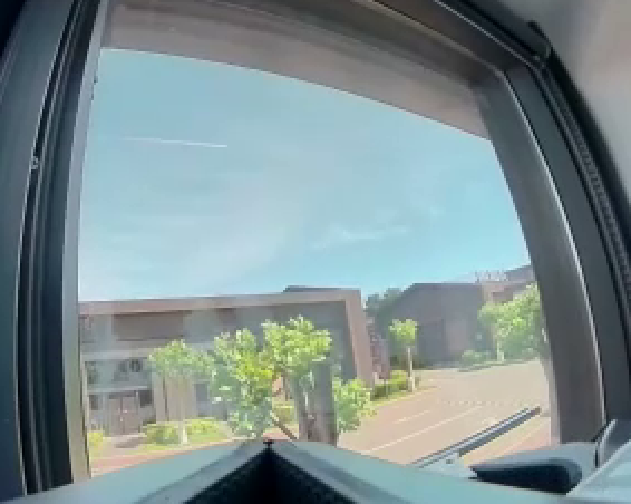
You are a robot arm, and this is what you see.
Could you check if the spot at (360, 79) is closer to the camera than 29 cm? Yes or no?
No.
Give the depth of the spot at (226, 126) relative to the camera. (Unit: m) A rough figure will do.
0.43
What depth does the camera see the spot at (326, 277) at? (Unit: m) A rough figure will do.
0.46
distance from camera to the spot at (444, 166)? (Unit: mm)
624
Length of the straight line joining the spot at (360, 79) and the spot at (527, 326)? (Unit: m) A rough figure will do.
0.59
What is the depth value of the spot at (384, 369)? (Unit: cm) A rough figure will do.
47
